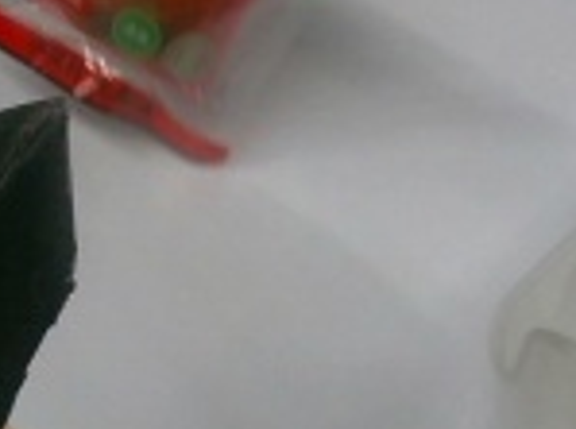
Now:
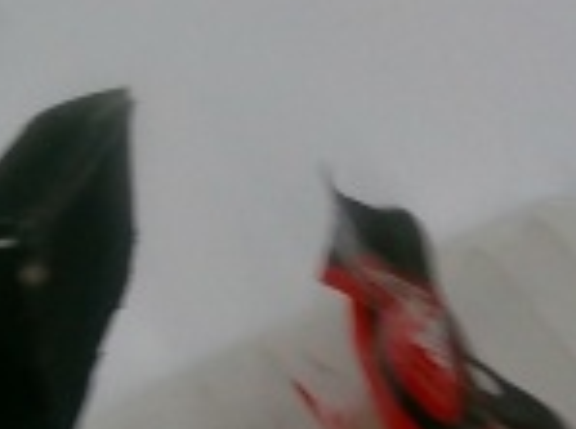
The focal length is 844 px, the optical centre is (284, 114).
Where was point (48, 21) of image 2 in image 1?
out of view
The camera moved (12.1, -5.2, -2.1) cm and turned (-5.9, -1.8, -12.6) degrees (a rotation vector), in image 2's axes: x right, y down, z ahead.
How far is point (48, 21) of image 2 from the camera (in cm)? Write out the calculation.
In image 1: out of view, so can't triangulate
Estimated depth ≈ 41.4 cm
